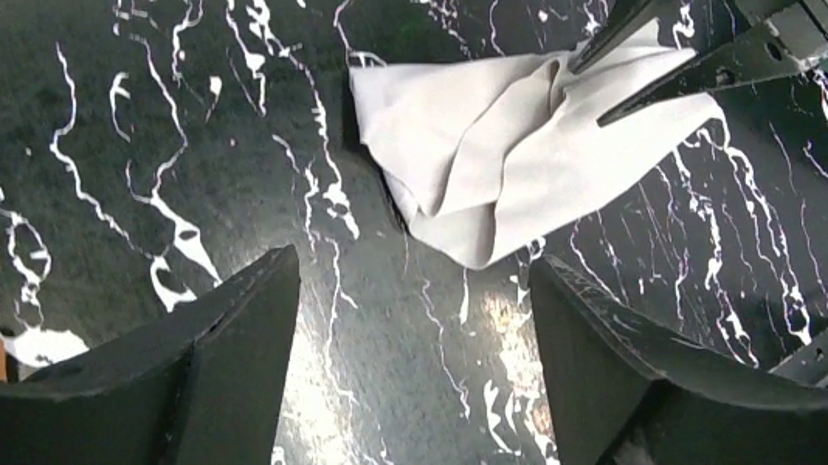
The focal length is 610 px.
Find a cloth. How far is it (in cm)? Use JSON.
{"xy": [493, 151], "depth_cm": 31.4}
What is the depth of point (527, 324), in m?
0.313
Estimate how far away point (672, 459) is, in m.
0.066
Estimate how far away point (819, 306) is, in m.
0.418
